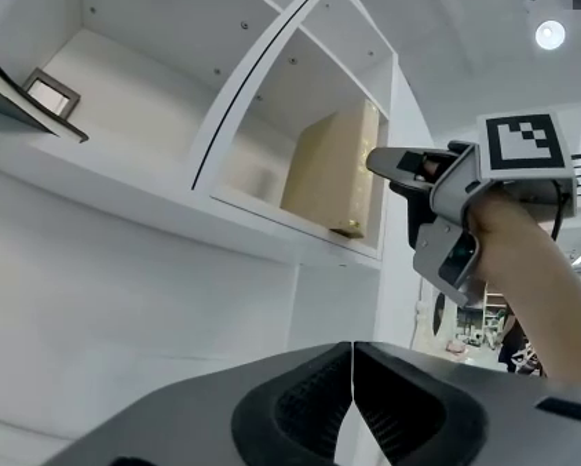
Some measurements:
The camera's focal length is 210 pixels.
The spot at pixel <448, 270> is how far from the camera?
Roughly 12.3cm
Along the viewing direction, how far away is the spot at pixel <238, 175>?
Roughly 45.8cm
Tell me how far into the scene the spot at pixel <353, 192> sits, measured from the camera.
Roughly 25.4cm
